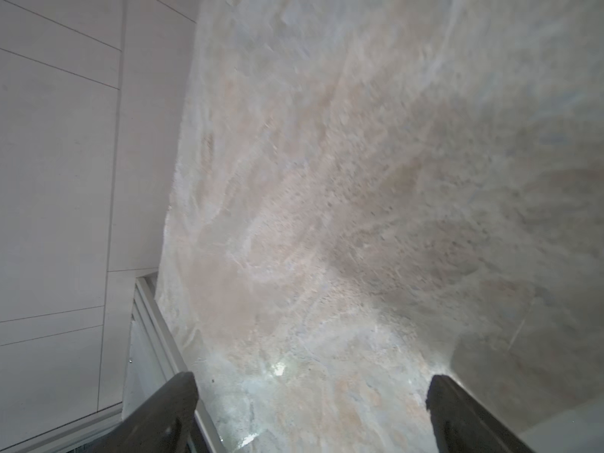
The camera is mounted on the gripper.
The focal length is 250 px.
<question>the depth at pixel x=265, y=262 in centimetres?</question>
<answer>19.4</answer>
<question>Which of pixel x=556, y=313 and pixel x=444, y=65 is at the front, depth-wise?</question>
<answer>pixel x=556, y=313</answer>
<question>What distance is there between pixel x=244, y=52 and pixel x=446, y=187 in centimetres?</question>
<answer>18.9</answer>
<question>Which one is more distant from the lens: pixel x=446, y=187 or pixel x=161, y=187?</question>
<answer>pixel x=161, y=187</answer>
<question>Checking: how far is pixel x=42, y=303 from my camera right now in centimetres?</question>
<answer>36.6</answer>
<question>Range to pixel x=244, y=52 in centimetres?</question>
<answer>21.2</answer>
